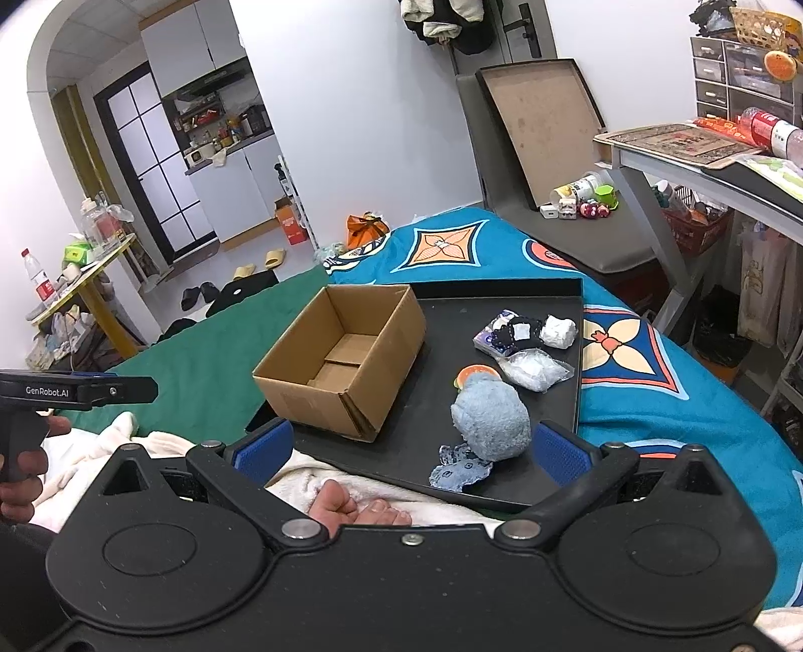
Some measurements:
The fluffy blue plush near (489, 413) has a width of 6.5cm.
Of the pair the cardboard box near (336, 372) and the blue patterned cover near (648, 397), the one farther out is the cardboard box.
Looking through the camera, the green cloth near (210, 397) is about 60.1cm away.
